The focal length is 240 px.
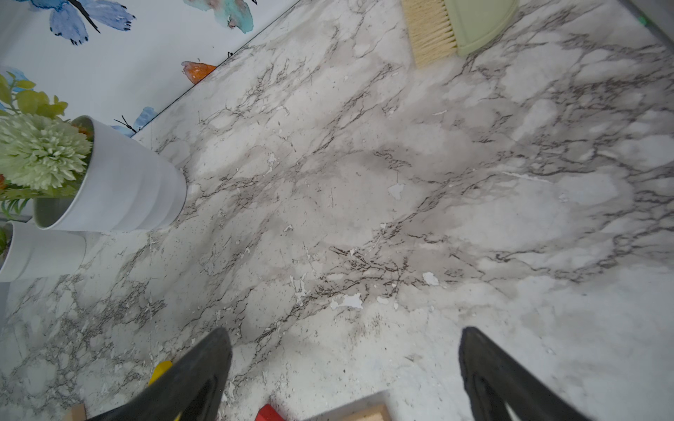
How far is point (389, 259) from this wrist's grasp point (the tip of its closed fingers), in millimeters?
132

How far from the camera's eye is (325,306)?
0.233 metres

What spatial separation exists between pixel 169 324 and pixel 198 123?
284mm

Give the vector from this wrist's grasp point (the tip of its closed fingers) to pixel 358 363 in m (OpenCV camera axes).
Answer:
(0.017, 0.078, 0.115)

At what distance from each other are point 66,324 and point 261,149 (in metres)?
0.469

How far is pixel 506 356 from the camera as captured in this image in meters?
0.078

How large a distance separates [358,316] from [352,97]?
22.1cm

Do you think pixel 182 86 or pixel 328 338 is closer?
pixel 328 338

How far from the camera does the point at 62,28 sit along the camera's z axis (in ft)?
1.089

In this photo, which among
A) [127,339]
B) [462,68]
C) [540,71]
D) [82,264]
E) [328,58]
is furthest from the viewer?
[82,264]

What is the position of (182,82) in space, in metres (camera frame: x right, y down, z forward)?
(-0.290, -0.218, 0.435)

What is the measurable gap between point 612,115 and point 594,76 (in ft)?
0.111

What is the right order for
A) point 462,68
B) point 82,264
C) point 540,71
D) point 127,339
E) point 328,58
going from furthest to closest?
point 82,264 → point 127,339 → point 328,58 → point 462,68 → point 540,71

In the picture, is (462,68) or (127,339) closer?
(462,68)

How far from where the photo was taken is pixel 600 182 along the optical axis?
170 millimetres

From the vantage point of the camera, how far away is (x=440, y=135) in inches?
8.84

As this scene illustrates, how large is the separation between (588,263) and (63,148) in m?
0.439

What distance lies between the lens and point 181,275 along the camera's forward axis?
32.5 centimetres

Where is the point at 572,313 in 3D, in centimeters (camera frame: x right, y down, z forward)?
(16.0, 6.7, 16.2)

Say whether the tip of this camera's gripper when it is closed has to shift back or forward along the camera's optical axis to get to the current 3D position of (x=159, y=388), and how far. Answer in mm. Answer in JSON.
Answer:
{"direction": "back", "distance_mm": 29}

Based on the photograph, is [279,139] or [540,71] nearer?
[540,71]

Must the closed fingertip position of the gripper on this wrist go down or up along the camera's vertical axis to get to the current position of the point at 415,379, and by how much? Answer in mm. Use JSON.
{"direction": "down", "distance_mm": 78}

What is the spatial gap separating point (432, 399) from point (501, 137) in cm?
20.8

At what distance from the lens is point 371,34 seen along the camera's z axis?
28.3 cm

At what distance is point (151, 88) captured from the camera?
43.1cm

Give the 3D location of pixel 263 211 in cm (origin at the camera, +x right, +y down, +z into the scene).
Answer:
(-9.2, 0.3, 29.1)

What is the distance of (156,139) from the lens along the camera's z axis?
42.6cm
